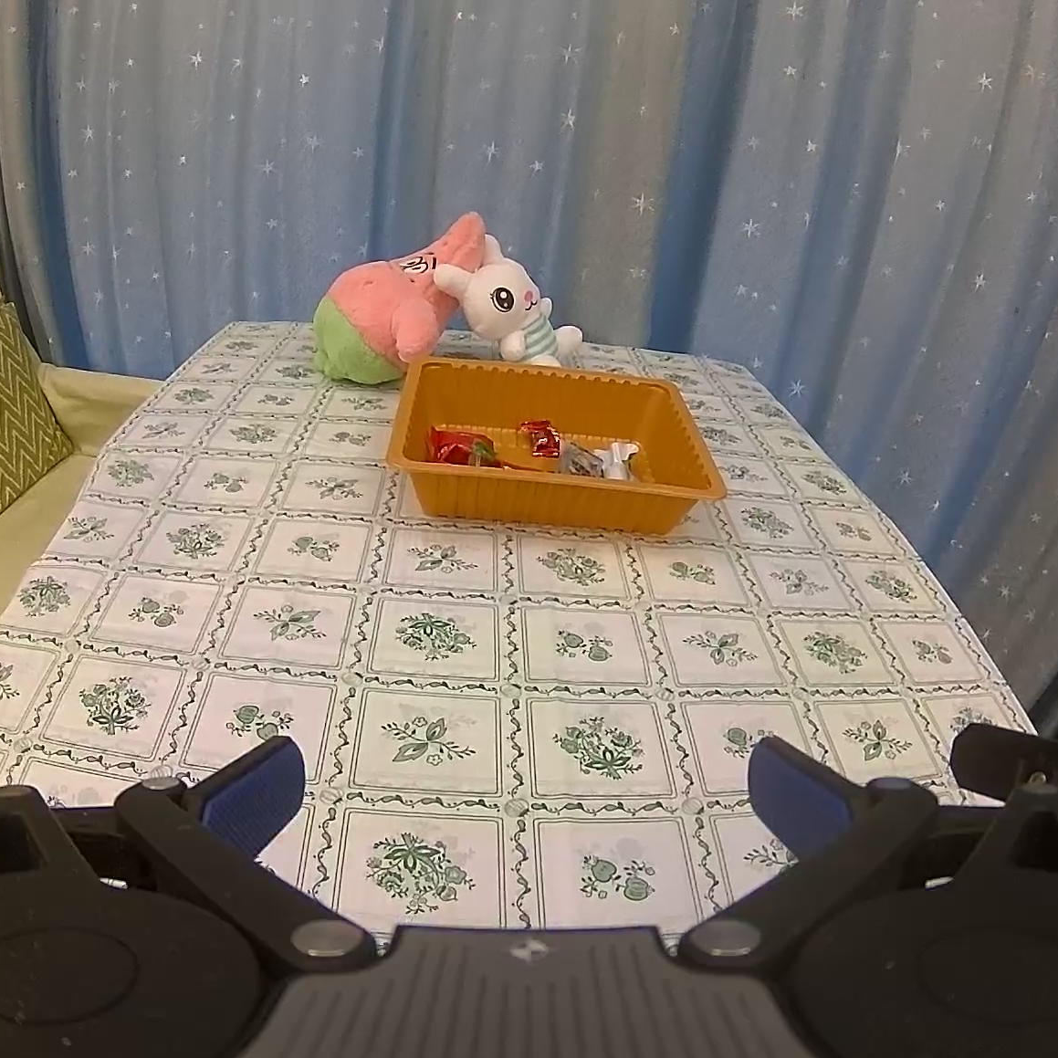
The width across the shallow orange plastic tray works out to 272 millimetres.
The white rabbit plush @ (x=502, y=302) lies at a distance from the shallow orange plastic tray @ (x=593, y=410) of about 177 millimetres.
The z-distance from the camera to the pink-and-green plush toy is 689 millimetres.
